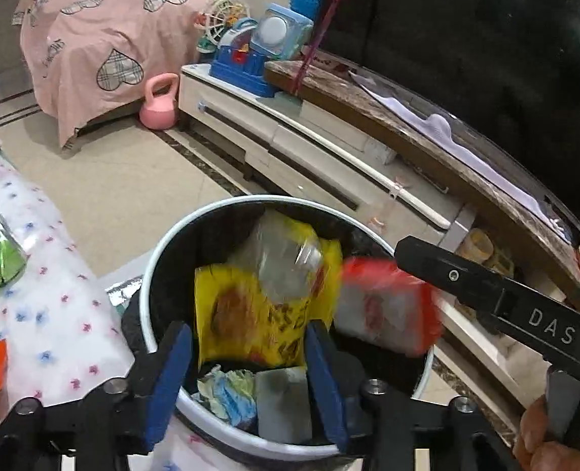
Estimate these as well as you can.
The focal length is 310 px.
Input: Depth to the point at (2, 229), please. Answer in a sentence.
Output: That's 15.6 centimeters.
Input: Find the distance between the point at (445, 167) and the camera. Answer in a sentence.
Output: Its depth is about 68.6 centimeters.
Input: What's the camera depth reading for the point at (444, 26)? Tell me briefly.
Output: Around 66.1 centimeters.
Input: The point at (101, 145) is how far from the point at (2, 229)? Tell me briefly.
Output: Looks like 129.8 centimeters.
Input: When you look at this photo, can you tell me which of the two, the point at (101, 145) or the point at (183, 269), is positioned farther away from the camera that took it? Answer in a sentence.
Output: The farther one is the point at (101, 145).
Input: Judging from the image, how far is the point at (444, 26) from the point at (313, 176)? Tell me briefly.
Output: roughly 63.1 centimeters
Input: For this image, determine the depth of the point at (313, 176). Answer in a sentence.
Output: The camera is 94.6 centimeters from the point at (313, 176).
